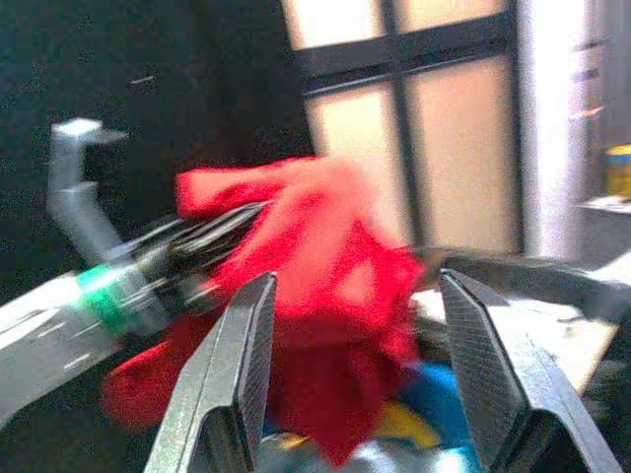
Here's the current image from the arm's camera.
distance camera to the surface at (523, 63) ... 98 cm
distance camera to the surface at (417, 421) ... 43 cm
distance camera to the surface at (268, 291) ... 10 cm
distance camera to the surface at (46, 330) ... 21 cm
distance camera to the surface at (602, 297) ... 37 cm
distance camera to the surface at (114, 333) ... 23 cm
